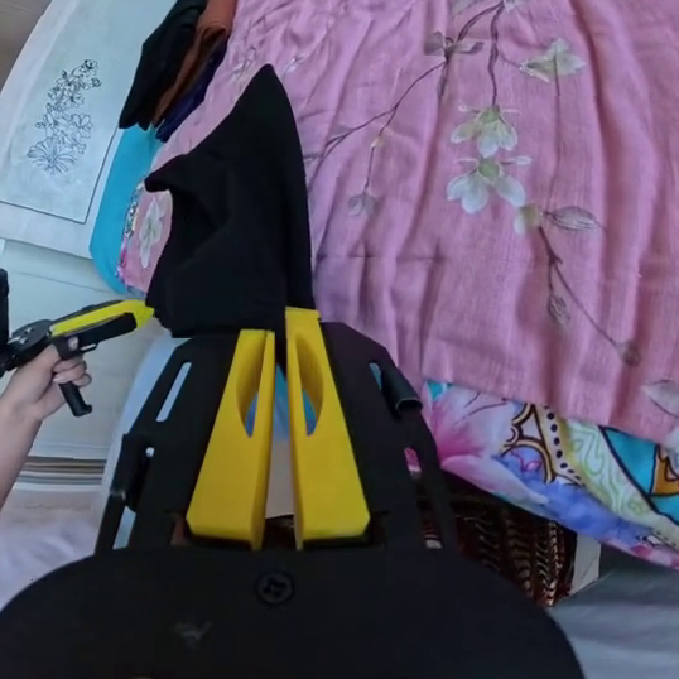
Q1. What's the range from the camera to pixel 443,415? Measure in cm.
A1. It's about 20.1 cm away.

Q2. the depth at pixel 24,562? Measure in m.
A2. Approximately 0.177 m.

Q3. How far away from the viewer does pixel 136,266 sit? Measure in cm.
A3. Roughly 59.5 cm from the viewpoint.

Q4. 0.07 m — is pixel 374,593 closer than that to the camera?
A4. yep

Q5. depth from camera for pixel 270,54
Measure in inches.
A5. Roughly 14.4 in.

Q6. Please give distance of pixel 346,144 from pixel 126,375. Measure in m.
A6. Straight line: 1.431 m.

